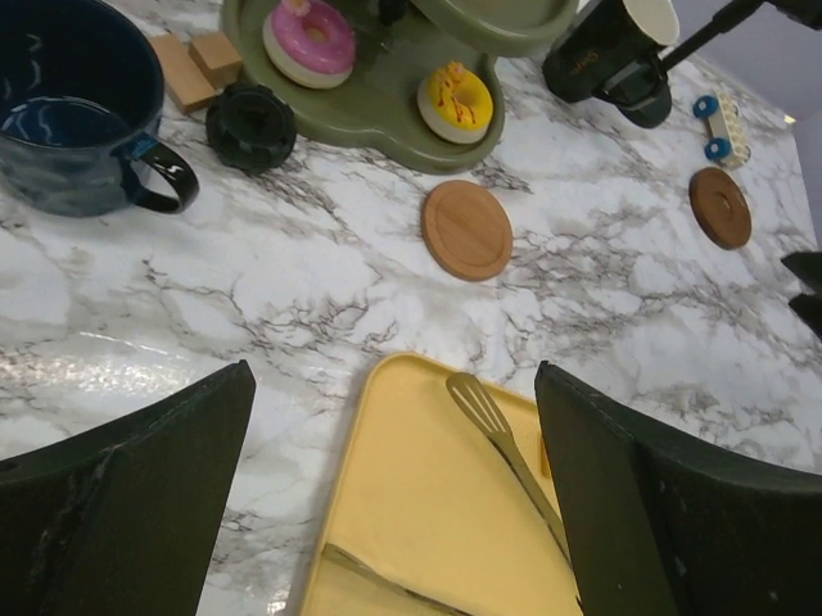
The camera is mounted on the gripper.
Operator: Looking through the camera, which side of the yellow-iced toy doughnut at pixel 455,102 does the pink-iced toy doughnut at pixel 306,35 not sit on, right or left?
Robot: right
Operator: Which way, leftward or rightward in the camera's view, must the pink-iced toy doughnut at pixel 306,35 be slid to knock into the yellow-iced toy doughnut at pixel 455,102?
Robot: rightward
